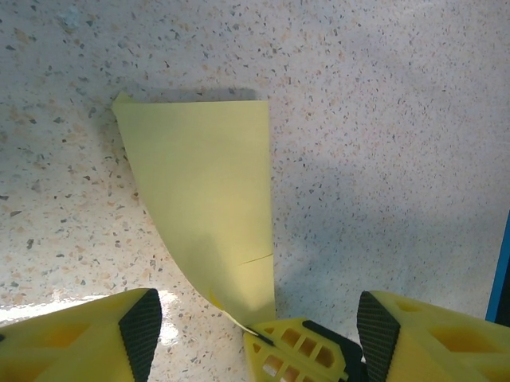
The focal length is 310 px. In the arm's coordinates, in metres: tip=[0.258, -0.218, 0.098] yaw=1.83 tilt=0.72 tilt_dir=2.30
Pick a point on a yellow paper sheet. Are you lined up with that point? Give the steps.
Yellow paper sheet: pixel (199, 154)
Going straight down, the gripper lands at: (155, 233)
Gap right in the image ≈ 0.026 m
Gap up in the image ≈ 0.041 m
Image right, in the arm's axes = (cos(yaw), sin(yaw)) = (cos(1.83), sin(1.83)) = (-0.256, 0.967)
Image up, in the arm's axes = (-sin(yaw), cos(yaw)) = (-0.967, -0.256)
Move = gap right × image right + gap up × image up = 0.026 × (-0.256, 0.967) + 0.041 × (-0.967, -0.256) = (-0.046, 0.015) m
Goal = tip + move = (0.258, -0.218) + (-0.046, 0.015) = (0.212, -0.203) m
Distance to move = √((-0.046)² + 0.015²) = 0.048 m
Lined up (within 0.02 m)? 0.048 ≥ 0.02, so no
